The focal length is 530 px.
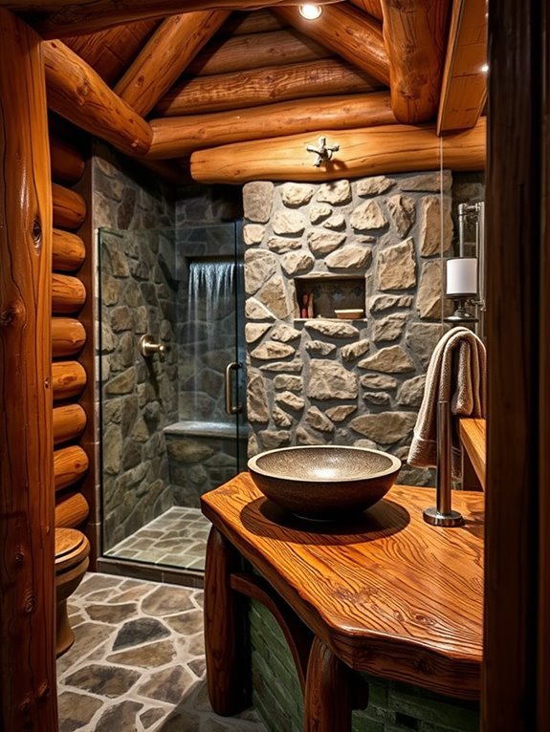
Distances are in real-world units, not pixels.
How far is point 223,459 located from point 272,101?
2.29 metres

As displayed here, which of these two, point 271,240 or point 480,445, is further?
point 271,240

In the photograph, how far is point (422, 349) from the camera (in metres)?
3.06

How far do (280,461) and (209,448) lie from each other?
198cm

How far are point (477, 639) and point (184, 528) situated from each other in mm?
2942

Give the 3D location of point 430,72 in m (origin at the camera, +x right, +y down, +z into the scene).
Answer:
(0.69, -1.31, 2.37)

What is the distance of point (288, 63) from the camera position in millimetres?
3213

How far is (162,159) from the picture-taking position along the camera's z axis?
3527 mm

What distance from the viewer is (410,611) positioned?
3.48 ft

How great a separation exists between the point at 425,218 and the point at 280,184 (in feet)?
2.93

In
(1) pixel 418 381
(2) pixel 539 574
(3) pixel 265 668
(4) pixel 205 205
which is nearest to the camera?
(2) pixel 539 574

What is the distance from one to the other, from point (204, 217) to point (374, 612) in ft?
12.4

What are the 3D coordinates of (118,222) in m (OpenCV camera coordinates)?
(-1.02, -0.93, 3.45)

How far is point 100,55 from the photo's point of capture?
2883mm

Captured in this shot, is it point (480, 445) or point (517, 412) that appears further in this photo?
point (480, 445)

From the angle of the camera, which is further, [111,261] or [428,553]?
[111,261]

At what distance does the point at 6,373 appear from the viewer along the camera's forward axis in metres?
1.44

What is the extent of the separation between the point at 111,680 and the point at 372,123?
3062 millimetres

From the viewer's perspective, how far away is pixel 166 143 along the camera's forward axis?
334cm

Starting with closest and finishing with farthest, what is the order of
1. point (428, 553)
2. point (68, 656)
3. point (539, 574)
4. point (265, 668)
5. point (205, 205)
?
point (539, 574) < point (428, 553) < point (265, 668) < point (68, 656) < point (205, 205)

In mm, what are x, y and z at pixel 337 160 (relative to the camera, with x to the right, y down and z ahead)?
(359, -1190, 3074)

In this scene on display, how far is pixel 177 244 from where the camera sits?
4.05 metres

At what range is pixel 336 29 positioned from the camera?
290 cm
